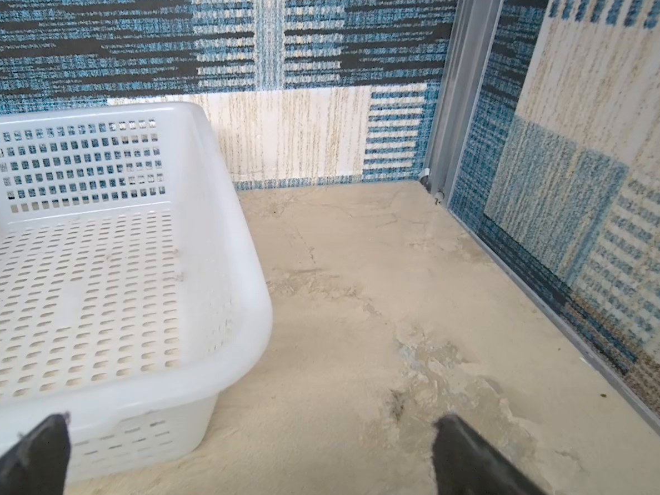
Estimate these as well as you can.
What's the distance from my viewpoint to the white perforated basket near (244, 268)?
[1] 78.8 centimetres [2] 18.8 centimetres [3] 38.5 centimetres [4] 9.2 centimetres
2
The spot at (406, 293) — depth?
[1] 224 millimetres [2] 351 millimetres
2
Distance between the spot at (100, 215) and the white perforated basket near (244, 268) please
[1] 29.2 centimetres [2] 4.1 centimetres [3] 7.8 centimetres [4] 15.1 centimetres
1
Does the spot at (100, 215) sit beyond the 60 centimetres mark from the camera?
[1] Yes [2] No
2
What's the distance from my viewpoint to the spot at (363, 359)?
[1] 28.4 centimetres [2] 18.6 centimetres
1
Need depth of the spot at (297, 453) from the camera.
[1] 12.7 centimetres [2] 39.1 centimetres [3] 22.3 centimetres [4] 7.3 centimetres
3
